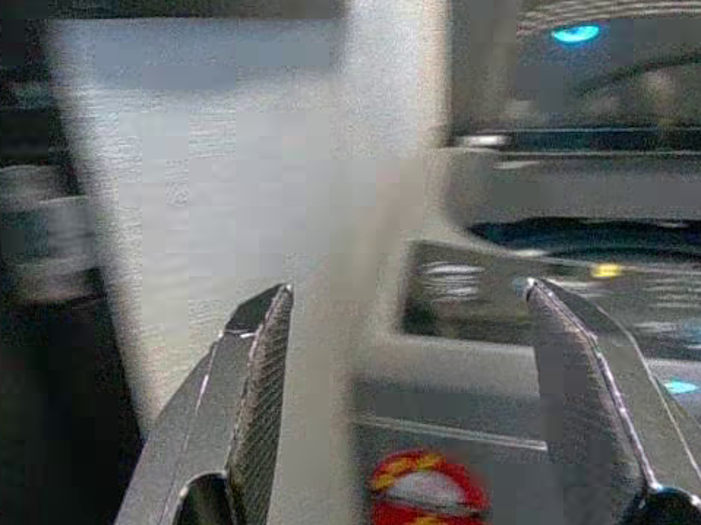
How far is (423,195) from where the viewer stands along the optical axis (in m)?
0.539

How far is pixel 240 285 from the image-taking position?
0.527 m

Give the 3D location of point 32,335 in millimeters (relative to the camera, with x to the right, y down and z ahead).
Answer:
(-152, 35, 281)

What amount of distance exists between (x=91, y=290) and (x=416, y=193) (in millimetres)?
321

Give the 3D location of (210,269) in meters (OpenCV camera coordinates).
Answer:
(-0.112, 0.005, 0.470)

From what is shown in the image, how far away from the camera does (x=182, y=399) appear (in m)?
0.079

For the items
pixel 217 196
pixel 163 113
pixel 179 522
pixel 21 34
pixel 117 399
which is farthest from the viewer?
pixel 217 196

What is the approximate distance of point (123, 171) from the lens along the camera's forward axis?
0.352 m

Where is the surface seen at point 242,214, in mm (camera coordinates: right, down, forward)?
(-97, -44, 528)

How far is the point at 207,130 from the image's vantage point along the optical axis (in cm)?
45.6

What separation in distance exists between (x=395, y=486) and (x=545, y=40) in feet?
1.655

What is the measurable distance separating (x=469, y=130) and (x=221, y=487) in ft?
2.165

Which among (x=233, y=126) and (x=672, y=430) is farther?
(x=233, y=126)

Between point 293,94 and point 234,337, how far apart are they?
1.996ft

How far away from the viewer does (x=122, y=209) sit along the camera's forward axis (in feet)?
1.166

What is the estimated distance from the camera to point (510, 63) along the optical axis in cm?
65.8

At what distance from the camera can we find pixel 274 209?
0.610 metres

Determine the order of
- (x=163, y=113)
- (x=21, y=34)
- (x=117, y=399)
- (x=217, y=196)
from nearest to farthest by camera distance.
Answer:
(x=21, y=34) → (x=117, y=399) → (x=163, y=113) → (x=217, y=196)

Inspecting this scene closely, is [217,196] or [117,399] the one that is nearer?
[117,399]

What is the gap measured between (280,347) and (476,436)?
27.1cm

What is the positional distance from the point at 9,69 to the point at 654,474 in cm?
28.8

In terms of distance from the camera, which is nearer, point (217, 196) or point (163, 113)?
point (163, 113)

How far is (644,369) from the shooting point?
0.288ft
